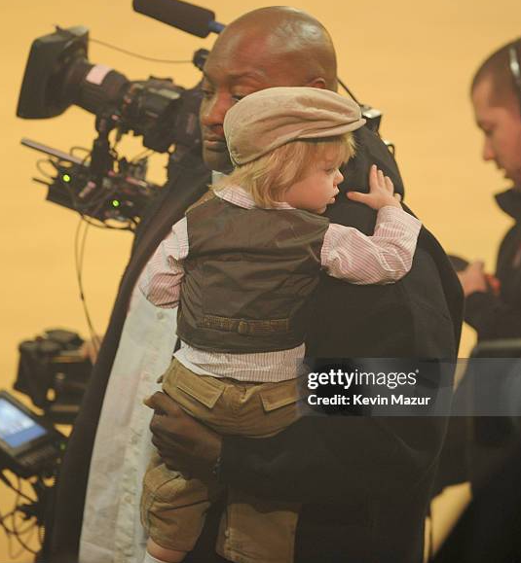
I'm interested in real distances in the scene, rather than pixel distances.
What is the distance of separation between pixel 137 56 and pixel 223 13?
34cm

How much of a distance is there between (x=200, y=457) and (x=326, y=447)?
30 centimetres

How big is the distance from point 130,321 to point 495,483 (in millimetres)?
2856

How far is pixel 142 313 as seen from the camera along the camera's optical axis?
4911mm

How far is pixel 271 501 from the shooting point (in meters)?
4.70

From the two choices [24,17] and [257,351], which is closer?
[257,351]

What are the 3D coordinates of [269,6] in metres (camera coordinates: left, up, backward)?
(-0.02, 0.57, -4.81)

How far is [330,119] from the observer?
437 cm

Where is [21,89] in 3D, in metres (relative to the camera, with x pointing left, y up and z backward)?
(0.54, 0.43, -5.26)

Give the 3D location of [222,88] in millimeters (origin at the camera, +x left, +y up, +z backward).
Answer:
(76, 387, -4661)

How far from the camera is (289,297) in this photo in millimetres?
4461

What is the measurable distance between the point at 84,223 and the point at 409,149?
798 millimetres

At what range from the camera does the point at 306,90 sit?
4419 millimetres

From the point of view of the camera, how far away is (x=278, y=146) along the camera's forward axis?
14.3 ft

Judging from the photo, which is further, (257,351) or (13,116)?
(13,116)

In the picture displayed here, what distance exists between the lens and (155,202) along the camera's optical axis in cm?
504

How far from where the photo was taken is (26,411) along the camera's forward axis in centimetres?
540

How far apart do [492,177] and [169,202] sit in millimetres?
726

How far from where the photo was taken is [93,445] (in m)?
5.15

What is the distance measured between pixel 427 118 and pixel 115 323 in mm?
821
